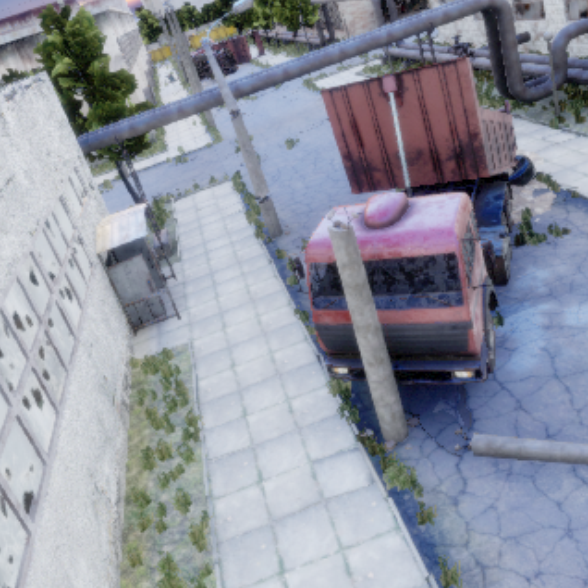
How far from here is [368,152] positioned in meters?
13.3

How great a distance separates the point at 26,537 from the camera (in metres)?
8.12

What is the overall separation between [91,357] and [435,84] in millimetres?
9440

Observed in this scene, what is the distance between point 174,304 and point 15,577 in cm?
1089

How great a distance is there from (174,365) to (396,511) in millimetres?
7342

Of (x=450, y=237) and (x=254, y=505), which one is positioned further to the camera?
(x=254, y=505)

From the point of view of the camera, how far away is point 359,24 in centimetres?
5881

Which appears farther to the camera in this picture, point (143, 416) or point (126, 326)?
point (126, 326)

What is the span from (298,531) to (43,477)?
432 centimetres

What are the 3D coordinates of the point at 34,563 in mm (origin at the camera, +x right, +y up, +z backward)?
(-3418, -3452, -7912)

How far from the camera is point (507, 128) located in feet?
53.2

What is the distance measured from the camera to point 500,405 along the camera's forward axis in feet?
38.6

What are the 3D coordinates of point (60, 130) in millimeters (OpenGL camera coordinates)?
(-7345, 5169, -17507)

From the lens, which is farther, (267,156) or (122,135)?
(267,156)

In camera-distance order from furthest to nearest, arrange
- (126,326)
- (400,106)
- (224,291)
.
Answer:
(224,291)
(126,326)
(400,106)

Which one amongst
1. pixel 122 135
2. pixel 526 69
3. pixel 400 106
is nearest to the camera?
pixel 400 106

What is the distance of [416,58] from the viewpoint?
1460 inches

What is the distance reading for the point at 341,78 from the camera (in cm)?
4357

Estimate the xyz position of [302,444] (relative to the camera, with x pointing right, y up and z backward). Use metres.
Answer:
(0.11, -2.92, -12.30)

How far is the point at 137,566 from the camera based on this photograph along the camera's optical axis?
35.7 feet

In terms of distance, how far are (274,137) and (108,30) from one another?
1489cm

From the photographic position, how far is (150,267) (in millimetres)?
19848

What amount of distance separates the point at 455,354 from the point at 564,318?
153 inches
